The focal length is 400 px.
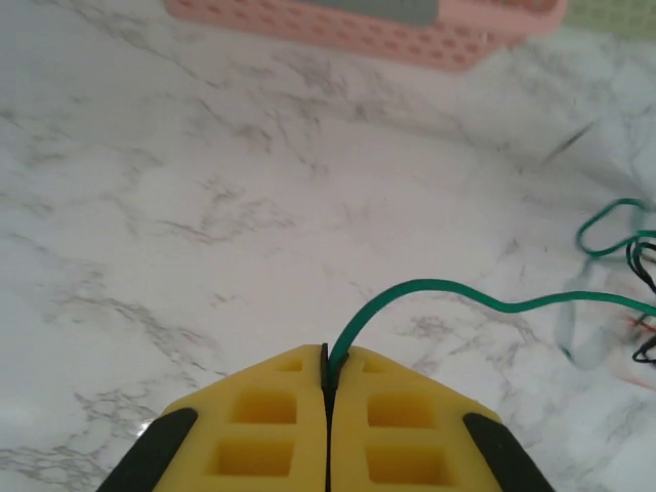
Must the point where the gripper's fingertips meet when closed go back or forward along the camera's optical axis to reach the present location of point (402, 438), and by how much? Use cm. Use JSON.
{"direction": "back", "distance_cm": 3.6}

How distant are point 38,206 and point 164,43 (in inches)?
4.70

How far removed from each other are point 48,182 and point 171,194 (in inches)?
2.65

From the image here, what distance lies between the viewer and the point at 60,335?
226 mm

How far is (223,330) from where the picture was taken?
24.3cm

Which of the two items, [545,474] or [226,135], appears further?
[545,474]

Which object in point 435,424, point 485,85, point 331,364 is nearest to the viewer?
point 435,424

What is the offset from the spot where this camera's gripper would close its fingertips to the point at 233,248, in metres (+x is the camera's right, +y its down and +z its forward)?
(-0.058, -0.028, 0.148)

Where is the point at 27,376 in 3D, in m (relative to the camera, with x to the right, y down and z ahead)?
(-0.169, 0.074, 0.223)

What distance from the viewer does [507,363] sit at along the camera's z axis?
10.92 inches

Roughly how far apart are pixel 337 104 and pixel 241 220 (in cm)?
9.6

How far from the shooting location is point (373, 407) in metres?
0.072

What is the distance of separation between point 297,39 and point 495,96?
14.0cm

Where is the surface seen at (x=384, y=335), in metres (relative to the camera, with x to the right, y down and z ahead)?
(0.038, 0.059, 0.261)

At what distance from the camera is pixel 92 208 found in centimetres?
22.9

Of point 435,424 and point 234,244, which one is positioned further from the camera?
point 234,244

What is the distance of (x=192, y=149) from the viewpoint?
0.239 meters

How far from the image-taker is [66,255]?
0.227m

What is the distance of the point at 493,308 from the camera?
0.903 feet

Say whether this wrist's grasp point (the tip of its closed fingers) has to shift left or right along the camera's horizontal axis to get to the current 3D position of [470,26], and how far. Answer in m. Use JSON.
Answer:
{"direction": "right", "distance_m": 0.067}

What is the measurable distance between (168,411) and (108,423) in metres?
0.209

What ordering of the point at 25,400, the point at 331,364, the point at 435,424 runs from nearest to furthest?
the point at 435,424
the point at 331,364
the point at 25,400

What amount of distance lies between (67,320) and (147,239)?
0.209ft

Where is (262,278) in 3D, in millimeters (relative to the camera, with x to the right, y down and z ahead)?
(-39, 20, 247)

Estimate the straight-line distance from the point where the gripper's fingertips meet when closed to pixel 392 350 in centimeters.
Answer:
17.6

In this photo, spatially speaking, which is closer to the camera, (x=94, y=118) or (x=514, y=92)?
(x=94, y=118)

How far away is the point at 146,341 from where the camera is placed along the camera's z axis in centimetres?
23.5
